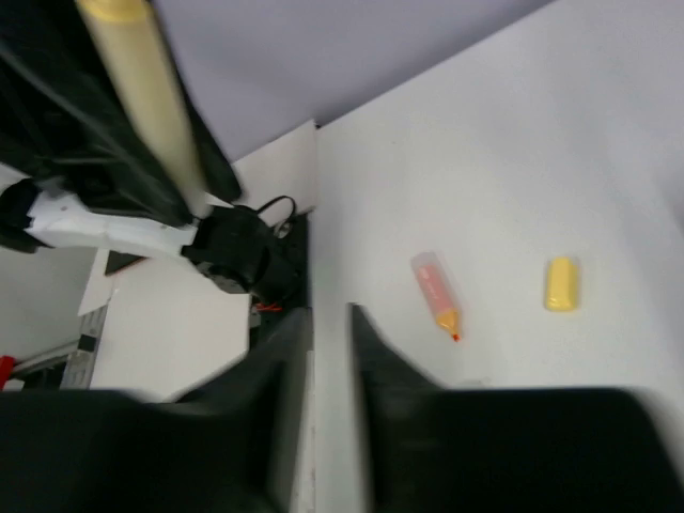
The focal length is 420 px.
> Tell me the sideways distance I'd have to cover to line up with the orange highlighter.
Looks like 9.1 centimeters right.
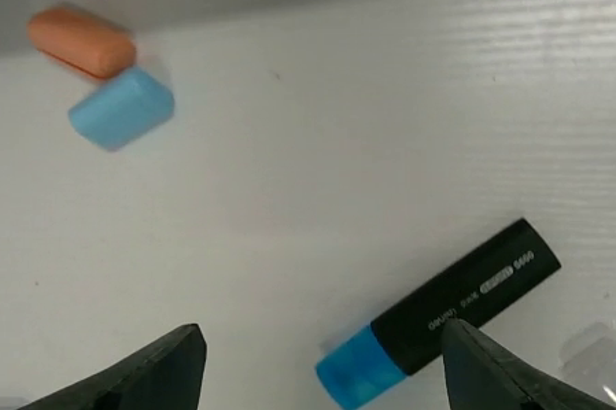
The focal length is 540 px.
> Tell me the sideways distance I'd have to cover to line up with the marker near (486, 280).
Looks like 5.9 centimeters right.
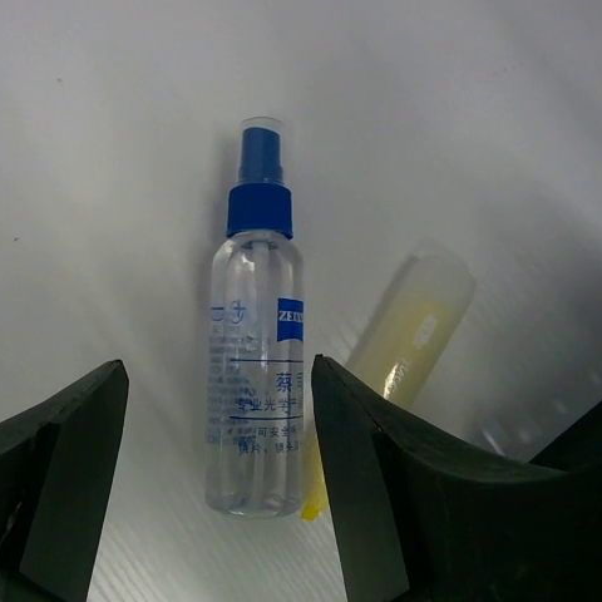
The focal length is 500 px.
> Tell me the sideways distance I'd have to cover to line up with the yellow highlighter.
Looks like 6.6 centimeters right.
